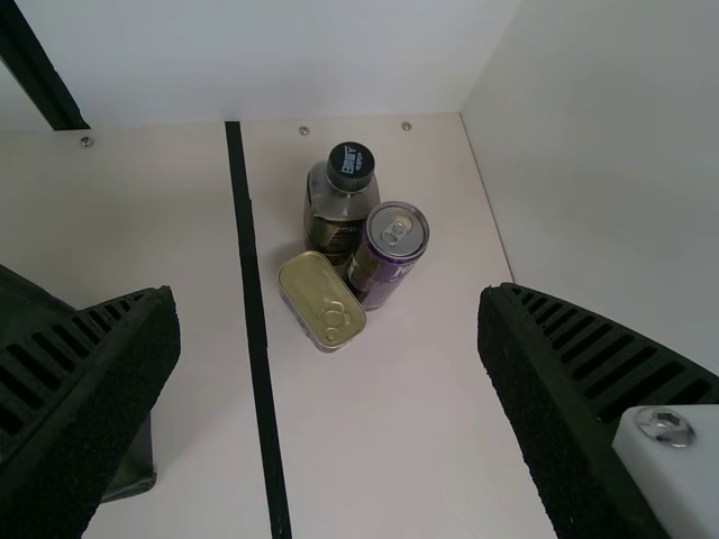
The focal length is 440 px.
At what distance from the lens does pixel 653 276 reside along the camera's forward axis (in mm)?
359

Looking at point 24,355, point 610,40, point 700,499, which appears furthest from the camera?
point 610,40

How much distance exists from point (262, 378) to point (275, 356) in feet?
0.09

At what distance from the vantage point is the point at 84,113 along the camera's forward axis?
1.640 feet

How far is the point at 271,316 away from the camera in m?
0.47

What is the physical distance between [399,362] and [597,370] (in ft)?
1.35

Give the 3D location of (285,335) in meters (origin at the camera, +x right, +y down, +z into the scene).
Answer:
(-0.079, 0.071, 0.470)

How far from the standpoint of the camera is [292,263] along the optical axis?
1.477 ft

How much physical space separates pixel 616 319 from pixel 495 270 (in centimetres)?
16.6

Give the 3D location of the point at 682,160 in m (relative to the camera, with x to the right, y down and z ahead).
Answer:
(0.239, -0.081, 0.323)

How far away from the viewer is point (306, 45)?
18.68 inches

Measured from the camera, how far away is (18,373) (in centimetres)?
7.2

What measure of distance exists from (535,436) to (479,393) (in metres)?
0.43

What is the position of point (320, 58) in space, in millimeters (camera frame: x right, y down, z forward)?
(-44, -236, 494)

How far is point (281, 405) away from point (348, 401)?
6.9 centimetres

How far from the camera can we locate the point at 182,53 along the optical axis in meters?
0.45

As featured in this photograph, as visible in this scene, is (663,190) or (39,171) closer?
(663,190)

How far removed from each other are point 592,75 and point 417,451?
395 mm

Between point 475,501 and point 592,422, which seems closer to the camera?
point 592,422

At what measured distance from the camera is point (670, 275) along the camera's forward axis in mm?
344

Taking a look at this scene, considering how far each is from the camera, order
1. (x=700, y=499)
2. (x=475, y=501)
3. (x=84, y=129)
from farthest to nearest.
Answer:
(x=84, y=129), (x=475, y=501), (x=700, y=499)

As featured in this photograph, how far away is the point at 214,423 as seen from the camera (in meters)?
0.43
